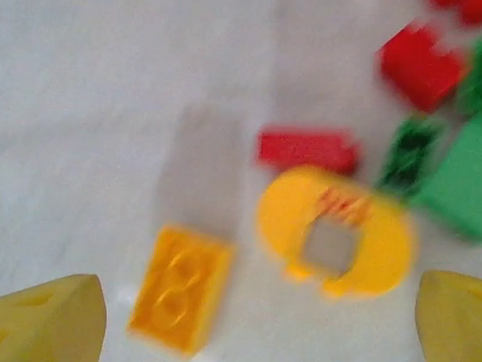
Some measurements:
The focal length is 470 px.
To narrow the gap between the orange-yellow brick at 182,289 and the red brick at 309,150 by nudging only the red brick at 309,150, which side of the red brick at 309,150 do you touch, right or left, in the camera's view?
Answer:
Right.
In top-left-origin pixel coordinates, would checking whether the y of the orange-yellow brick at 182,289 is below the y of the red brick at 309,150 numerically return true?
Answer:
No.
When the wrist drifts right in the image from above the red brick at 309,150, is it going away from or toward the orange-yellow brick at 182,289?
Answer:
Away from.
